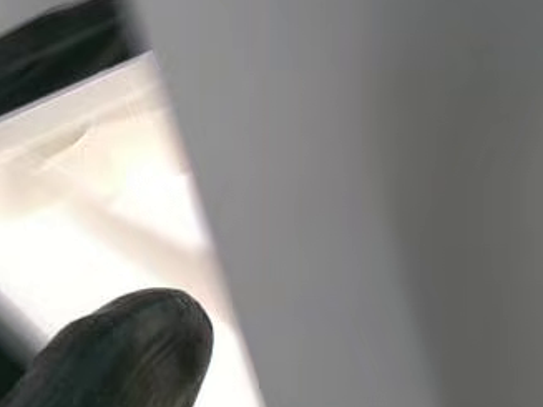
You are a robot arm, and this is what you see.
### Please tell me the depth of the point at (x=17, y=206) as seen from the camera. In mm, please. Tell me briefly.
338 mm or so.

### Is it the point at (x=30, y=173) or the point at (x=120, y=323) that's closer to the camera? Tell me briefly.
Going with the point at (x=120, y=323).

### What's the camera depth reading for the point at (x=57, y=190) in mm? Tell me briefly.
Depth: 343 mm.

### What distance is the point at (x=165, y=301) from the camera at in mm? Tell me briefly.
91 mm, roughly.

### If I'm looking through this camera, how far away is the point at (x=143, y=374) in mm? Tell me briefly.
78 mm or so.

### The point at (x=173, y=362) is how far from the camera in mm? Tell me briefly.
That's 83 mm.

